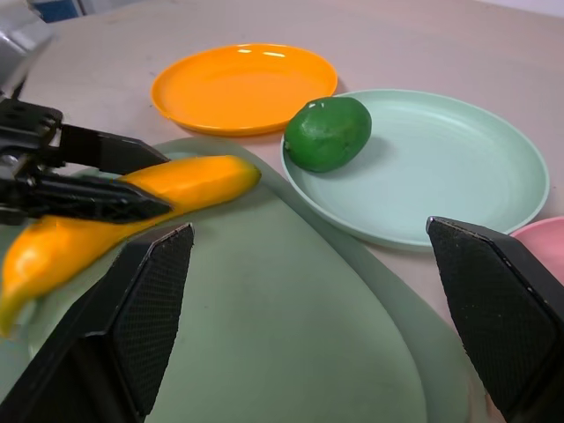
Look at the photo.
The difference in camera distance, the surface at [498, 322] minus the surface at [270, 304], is -5 in.
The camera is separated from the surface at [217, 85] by 16 in.
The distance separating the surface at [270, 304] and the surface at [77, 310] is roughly 6 in.
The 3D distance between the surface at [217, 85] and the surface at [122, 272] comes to 14 in.
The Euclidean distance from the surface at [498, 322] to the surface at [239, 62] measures 17 in.
